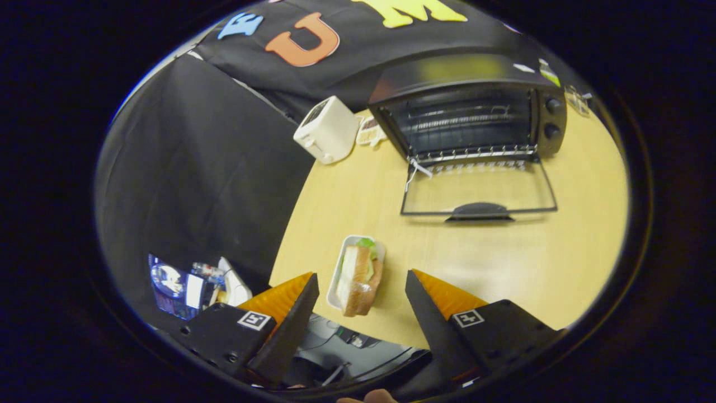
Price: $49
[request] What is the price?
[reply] $49
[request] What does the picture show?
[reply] A fisheye view of a gripper above a light wooden table with a sandwich in a white dish, a white toaster and a black toaster oven with its door open.
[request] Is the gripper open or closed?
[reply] The gripper is open.
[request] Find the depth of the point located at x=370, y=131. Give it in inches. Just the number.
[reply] 20.6
